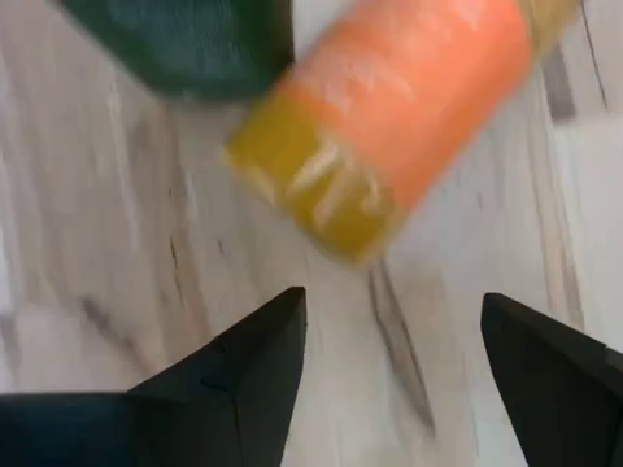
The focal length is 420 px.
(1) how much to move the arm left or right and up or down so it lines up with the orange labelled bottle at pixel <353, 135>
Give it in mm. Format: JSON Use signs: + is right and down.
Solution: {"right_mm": -11, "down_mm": -45}
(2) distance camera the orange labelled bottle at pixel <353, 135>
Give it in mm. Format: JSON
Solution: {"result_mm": 86}
